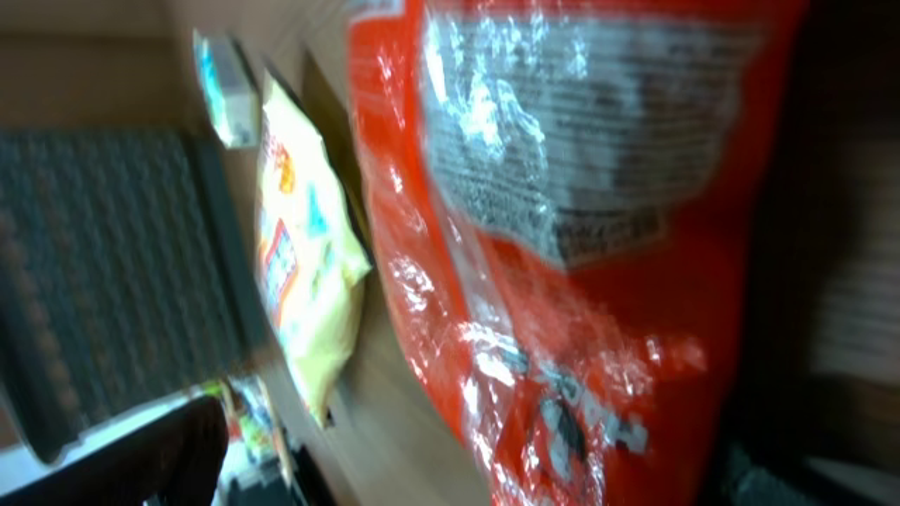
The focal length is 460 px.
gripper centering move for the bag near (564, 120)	1.5 cm right; 6.2 cm up
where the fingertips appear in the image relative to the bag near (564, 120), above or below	below
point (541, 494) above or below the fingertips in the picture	below
